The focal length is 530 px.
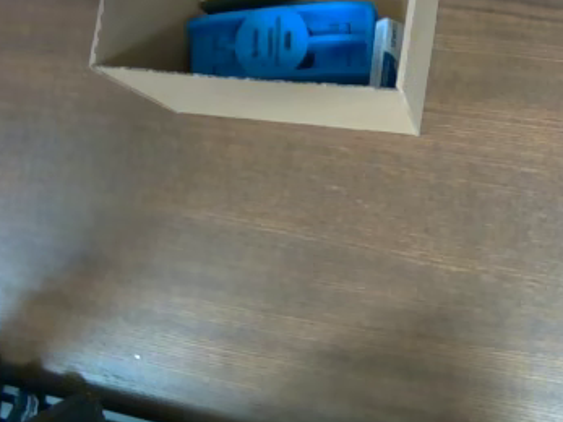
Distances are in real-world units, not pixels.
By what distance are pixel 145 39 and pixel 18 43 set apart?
0.569 ft

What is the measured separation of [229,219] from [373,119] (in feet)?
0.452

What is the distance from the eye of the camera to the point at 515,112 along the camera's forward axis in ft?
1.128

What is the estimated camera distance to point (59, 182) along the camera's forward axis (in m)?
0.466

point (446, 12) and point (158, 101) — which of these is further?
point (158, 101)

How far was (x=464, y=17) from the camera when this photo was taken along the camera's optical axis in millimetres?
361

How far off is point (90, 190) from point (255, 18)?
0.195 metres

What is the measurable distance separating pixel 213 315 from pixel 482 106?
0.250 metres

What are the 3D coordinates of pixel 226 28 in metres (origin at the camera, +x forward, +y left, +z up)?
(0.399, 0.039, 0.133)

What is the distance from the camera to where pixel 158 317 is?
425mm

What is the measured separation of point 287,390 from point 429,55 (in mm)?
259

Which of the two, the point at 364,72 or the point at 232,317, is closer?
the point at 364,72

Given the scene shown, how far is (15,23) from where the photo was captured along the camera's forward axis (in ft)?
1.623

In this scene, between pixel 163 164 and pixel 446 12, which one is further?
pixel 163 164

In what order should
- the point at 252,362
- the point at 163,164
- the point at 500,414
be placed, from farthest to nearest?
the point at 163,164
the point at 252,362
the point at 500,414

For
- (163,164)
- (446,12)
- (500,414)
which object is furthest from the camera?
(163,164)

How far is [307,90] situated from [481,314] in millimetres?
188

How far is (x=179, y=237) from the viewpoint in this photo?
425 millimetres

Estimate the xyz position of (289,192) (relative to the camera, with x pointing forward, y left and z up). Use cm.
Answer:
(39.6, -0.7, 1.4)

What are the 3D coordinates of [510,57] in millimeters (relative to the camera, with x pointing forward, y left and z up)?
(348, -158, 107)

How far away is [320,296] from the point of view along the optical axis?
0.382m

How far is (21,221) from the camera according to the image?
47.6 cm

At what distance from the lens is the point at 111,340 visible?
43.8 centimetres
